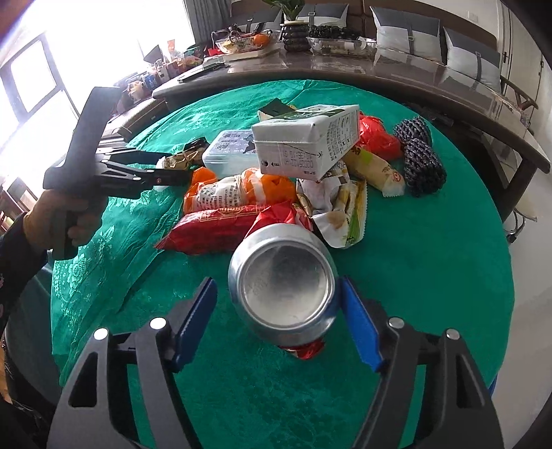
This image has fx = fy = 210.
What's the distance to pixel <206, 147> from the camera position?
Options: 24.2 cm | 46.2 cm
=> 24.2 cm
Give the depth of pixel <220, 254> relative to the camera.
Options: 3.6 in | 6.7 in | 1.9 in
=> 6.7 in
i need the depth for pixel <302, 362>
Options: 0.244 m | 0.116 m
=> 0.116 m
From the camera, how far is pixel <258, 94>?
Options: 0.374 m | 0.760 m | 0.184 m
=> 0.374 m
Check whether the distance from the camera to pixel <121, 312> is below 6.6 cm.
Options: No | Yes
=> No
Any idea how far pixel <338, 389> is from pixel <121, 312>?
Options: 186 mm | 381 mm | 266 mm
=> 186 mm
